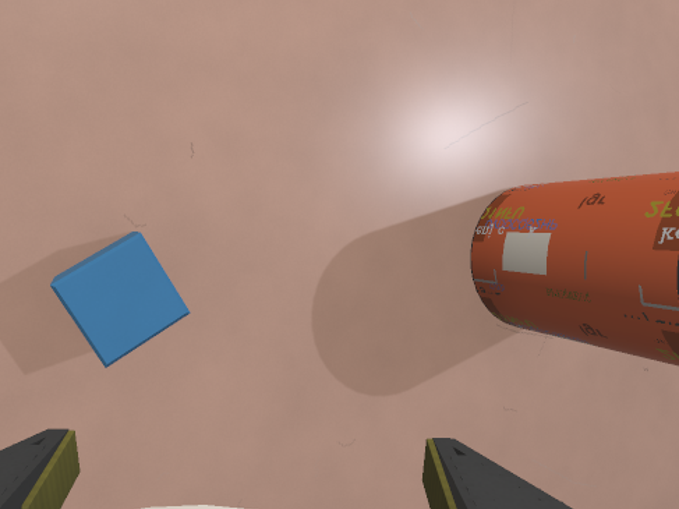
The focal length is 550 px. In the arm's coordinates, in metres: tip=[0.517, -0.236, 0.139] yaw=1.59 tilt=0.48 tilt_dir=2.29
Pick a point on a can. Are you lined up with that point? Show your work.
Can: at (586, 261)
Going straight down, the gripper lands at: (175, 349)
Error right in the image ≈ 0.144 m
Error up in the image ≈ 0.039 m
Image right, in the arm's axes = (cos(yaw), sin(yaw)) = (cos(1.59), sin(1.59)) = (-0.019, 1.000)
Image up, in the arm's axes = (-sin(yaw), cos(yaw)) = (-1.000, -0.019)
Move = error right · image right + error up · image up = 0.144 · (-0.019, 1.000) + 0.039 · (-1.000, -0.019) = (-0.042, 0.143) m
Goal = tip + move = (0.517, -0.236) + (-0.042, 0.143) = (0.475, -0.093) m
Length of the move = √((-0.042)² + 0.143²) = 0.149 m
Lined up (within 0.02 m)? 0.149 ≥ 0.02, so no
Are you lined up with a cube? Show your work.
Cube: at (120, 297)
Going straight down, the gripper lands at: (175, 349)
Error right in the image ≈ -0.024 m
Error up in the image ≈ 0.026 m
Image right, in the arm's axes = (cos(yaw), sin(yaw)) = (cos(1.59), sin(1.59)) = (-0.019, 1.000)
Image up, in the arm's axes = (-sin(yaw), cos(yaw)) = (-1.000, -0.019)
Move = error right · image right + error up · image up = -0.024 · (-0.019, 1.000) + 0.026 · (-1.000, -0.019) = (-0.026, -0.024) m
Goal = tip + move = (0.517, -0.236) + (-0.026, -0.024) = (0.491, -0.260) m
Length of the move = √((-0.026)² + (-0.024)²) = 0.035 m
Lined up (within 0.02 m)? 0.035 ≥ 0.02, so no
